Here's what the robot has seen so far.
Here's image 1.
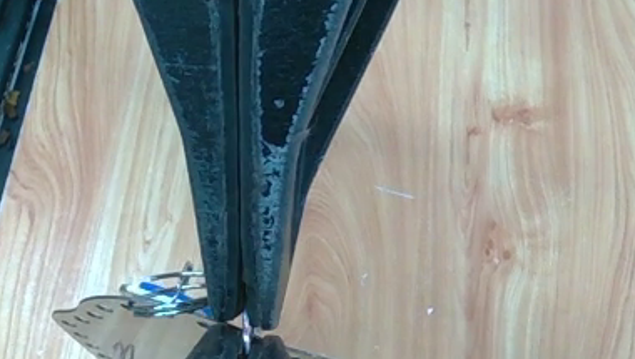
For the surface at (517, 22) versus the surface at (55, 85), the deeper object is the surface at (517, 22).
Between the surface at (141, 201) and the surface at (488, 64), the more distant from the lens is the surface at (488, 64).
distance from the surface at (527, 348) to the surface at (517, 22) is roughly 21.3 centimeters
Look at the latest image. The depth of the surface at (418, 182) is 42.1 centimeters.
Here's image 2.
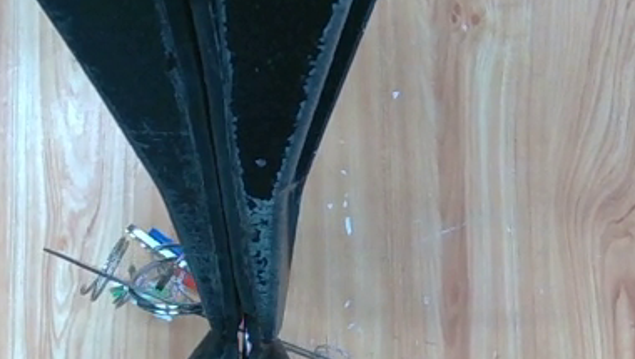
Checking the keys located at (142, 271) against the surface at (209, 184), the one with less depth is the surface at (209, 184).
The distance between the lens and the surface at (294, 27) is 8.2 centimeters.
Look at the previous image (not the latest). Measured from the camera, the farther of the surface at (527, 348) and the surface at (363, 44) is the surface at (527, 348).
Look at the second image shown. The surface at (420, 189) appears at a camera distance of 36.4 centimeters.
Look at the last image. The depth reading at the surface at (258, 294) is 11.7 centimeters.
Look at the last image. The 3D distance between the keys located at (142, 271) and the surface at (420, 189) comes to 14.2 centimeters.
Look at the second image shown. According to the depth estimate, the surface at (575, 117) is 38.6 centimeters from the camera.
